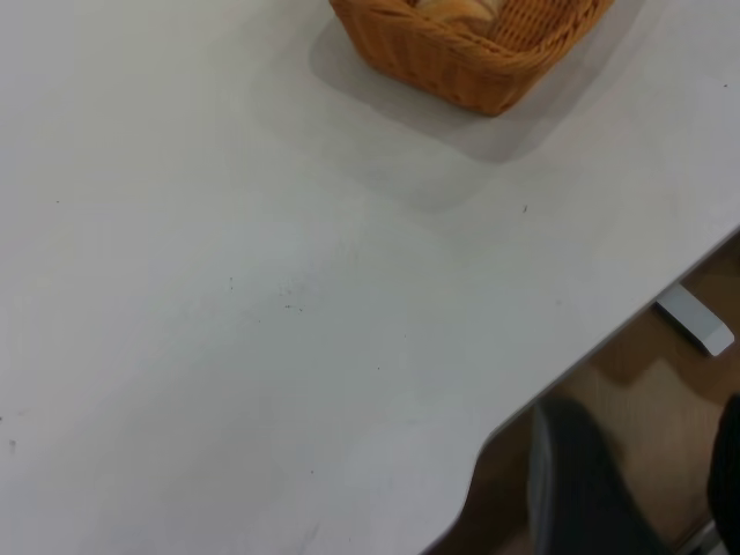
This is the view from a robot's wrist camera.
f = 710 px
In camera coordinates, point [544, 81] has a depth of 557 millimetres.
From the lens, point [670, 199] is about 505 millimetres away.
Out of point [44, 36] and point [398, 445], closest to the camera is point [398, 445].
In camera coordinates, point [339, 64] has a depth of 573 millimetres.
